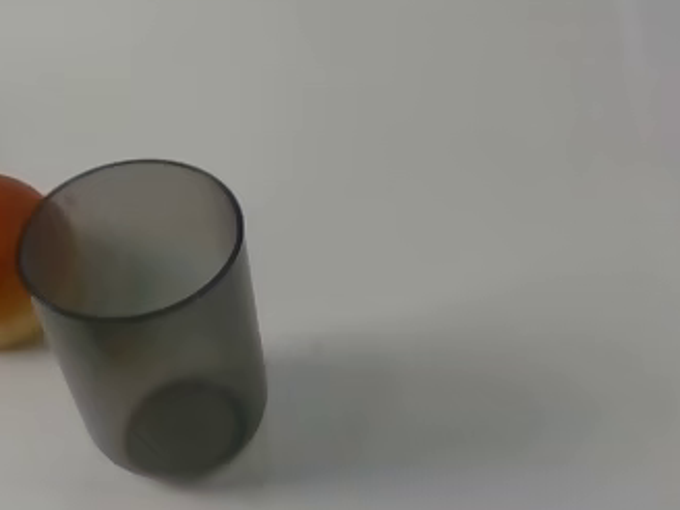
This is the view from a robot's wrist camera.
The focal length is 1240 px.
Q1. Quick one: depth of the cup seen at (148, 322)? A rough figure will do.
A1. 37 cm

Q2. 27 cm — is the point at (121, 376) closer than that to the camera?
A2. no

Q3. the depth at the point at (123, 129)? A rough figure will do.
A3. 57 cm

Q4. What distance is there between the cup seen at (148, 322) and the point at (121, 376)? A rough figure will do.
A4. 3 cm

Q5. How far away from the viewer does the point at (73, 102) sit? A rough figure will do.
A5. 59 cm

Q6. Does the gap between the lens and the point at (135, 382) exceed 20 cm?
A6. yes

